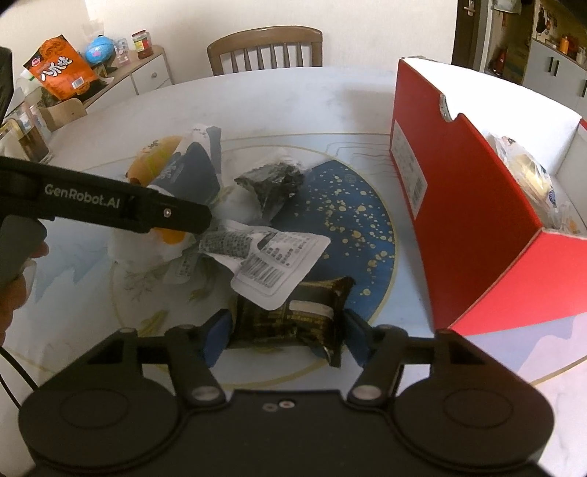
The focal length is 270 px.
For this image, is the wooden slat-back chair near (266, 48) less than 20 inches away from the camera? no
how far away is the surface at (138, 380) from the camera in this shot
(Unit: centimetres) around 5.4 centimetres
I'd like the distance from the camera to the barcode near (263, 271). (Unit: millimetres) around 158 millimetres
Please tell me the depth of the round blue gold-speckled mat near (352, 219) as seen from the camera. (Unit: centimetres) around 21.7 centimetres
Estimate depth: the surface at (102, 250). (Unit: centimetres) around 22.3 centimetres
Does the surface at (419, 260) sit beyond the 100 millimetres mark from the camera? yes
